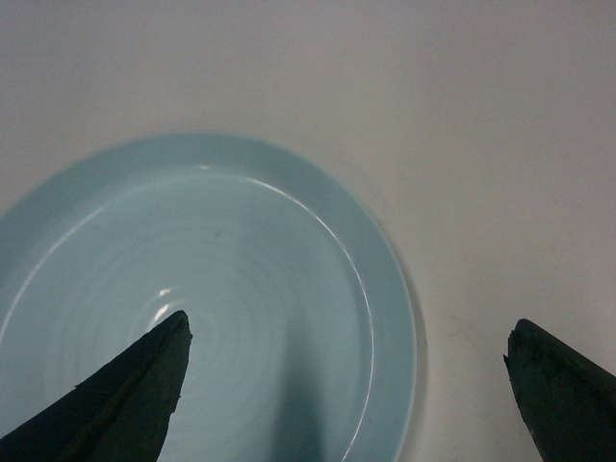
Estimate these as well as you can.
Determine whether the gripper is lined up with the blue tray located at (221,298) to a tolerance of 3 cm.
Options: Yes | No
No
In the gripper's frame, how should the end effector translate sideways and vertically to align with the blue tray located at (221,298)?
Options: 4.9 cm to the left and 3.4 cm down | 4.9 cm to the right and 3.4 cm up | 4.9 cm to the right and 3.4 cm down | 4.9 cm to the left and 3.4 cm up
4.9 cm to the left and 3.4 cm down
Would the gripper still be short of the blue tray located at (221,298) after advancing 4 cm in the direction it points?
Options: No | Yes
Yes
